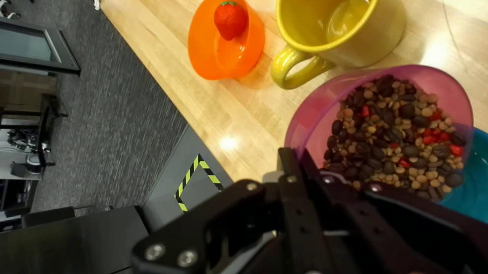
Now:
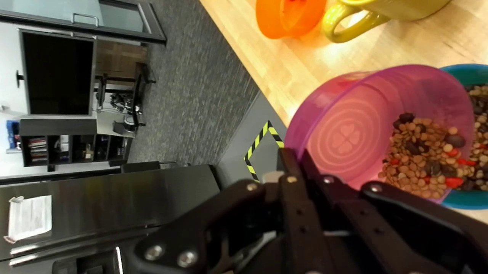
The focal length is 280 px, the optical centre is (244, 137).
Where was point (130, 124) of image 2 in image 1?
[35, 164]
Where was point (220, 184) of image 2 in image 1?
[148, 227]
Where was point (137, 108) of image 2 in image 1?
[44, 145]
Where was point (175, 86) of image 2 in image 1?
[91, 120]
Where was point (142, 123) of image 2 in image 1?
[51, 163]
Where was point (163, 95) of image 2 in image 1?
[77, 130]
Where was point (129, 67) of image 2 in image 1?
[33, 100]
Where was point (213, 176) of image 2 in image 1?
[140, 219]
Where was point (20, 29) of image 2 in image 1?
out of view
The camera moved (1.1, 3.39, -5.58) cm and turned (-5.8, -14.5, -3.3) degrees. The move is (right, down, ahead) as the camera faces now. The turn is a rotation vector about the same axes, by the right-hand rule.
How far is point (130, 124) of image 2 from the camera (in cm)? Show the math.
In image 1: (35, 164)
Lens distortion: small
With the camera's turn undone = (35, 164) rotated by (5.8, 14.5, 3.3) degrees = (130, 125)
Disparity in y = 125 - 124 = 1 px, too small to triangulate
Depth by eye ≈ 491.7 cm
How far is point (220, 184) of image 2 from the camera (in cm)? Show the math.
In image 1: (148, 227)
Lens distortion: small
With the camera's turn undone = (148, 227) rotated by (5.8, 14.5, 3.3) degrees = (220, 189)
Disparity in y = 189 - 184 = 5 px, too small to triangulate
Depth by eye ≈ 278.2 cm
